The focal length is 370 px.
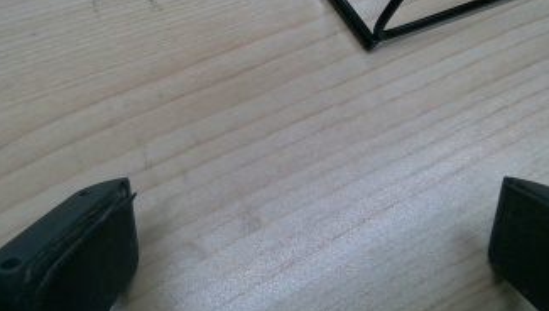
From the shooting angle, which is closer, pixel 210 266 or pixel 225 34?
pixel 210 266

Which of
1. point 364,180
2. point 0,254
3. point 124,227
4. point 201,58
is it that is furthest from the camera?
point 201,58

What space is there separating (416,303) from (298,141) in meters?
0.056

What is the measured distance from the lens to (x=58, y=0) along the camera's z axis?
14.6 centimetres

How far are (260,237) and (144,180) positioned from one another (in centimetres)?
3.9

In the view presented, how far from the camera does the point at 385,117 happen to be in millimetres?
119

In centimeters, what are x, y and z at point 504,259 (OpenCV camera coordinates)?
(5.5, 2.5, 8.6)

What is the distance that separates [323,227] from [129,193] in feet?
0.170

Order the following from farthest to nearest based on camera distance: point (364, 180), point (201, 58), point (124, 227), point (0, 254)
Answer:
point (201, 58)
point (364, 180)
point (124, 227)
point (0, 254)

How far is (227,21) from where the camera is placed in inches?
5.50

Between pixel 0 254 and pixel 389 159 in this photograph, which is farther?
pixel 389 159

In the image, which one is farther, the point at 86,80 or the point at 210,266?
the point at 86,80

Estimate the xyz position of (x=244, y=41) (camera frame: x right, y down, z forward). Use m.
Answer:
(-0.011, -0.041, 0.135)

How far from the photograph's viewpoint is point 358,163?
111mm

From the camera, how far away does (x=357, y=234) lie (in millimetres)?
101

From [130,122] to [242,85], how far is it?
39mm

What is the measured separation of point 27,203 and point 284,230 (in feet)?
0.249

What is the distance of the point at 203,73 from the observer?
5.04 inches

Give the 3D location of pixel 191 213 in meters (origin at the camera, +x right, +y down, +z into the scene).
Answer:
(-0.024, 0.017, 0.104)

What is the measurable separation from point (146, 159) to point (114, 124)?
0.018 metres

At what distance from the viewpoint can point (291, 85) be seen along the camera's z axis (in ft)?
0.411

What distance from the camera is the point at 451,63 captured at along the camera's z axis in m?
0.130

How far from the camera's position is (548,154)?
0.368ft
